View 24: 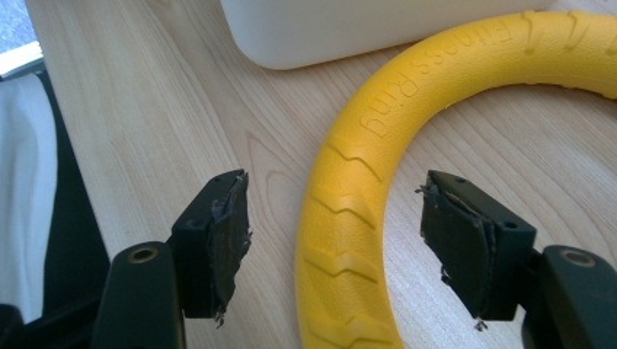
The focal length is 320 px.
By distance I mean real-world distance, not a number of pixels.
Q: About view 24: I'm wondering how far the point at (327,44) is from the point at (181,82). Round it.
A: 10 centimetres
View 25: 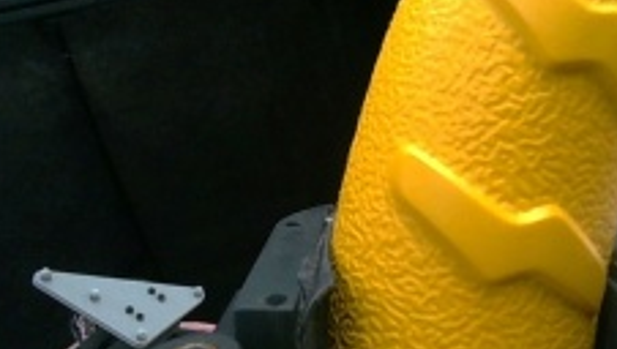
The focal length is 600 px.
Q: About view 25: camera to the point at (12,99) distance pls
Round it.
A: 119 centimetres
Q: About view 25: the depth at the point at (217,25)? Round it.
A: 131 centimetres
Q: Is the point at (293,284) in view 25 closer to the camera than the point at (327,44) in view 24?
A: yes
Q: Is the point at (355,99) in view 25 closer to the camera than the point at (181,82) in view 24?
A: no
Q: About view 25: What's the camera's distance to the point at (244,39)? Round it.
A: 133 centimetres
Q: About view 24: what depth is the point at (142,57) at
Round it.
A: 23 centimetres
